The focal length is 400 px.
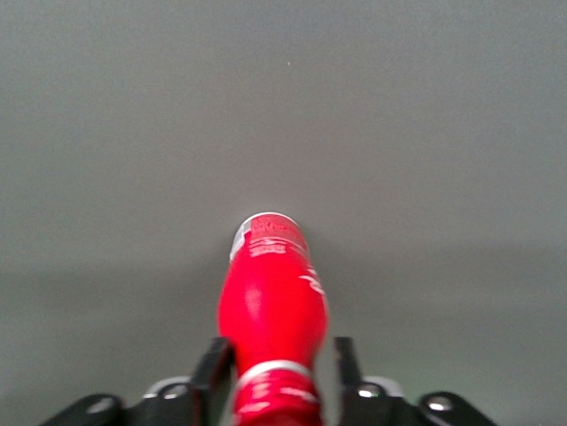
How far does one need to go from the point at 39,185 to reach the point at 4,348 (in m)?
0.133

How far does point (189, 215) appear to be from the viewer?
0.288 m

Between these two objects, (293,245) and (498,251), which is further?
(498,251)

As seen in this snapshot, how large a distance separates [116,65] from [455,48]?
22.6 centimetres

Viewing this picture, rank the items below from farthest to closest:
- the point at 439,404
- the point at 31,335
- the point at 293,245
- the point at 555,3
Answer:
the point at 31,335 → the point at 555,3 → the point at 293,245 → the point at 439,404

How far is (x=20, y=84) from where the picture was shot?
0.861 feet

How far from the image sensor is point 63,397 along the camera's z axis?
1.054 feet

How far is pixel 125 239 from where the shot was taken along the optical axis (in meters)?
0.291

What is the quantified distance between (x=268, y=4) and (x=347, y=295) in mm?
212

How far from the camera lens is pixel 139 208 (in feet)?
0.938

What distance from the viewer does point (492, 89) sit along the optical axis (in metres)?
0.275

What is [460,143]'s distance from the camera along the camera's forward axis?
11.17 inches

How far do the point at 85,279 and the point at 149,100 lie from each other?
13.9 cm

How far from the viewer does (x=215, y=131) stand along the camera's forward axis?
27.5cm

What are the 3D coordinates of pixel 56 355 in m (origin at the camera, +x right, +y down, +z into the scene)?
(-0.175, 0.110, 0.312)

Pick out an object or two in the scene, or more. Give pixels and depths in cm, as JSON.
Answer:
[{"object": "coke bottle", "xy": [274, 320], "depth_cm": 14.5}]

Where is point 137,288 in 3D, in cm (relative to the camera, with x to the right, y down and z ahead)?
(-10.8, 5.7, 30.1)

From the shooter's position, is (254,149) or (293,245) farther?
(254,149)
